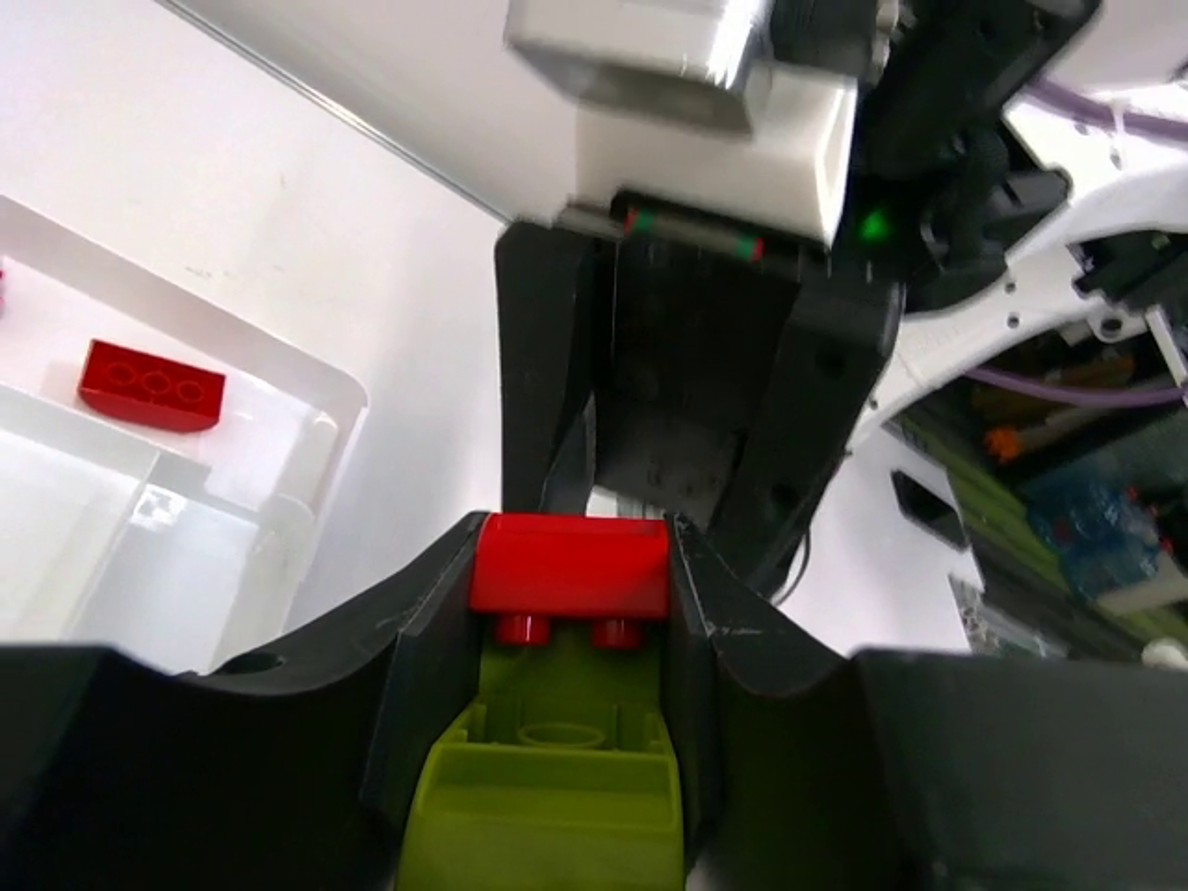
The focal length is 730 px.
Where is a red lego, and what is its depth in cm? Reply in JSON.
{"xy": [142, 388], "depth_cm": 36.6}
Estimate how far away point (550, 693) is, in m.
0.118
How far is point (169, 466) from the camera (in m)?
0.352
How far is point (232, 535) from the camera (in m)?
0.379
